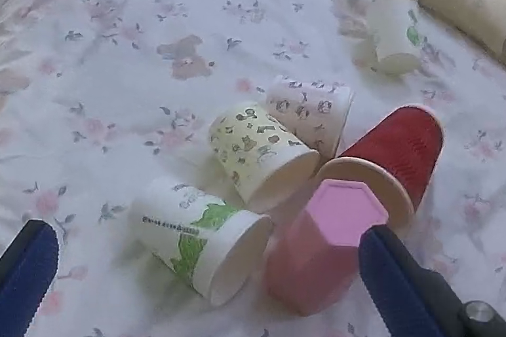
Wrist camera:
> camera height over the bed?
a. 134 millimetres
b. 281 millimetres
b
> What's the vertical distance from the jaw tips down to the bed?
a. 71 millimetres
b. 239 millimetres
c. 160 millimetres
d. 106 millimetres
c
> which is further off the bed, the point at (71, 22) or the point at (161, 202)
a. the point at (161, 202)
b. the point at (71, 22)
a
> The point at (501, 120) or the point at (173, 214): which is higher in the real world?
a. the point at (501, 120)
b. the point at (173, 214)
b
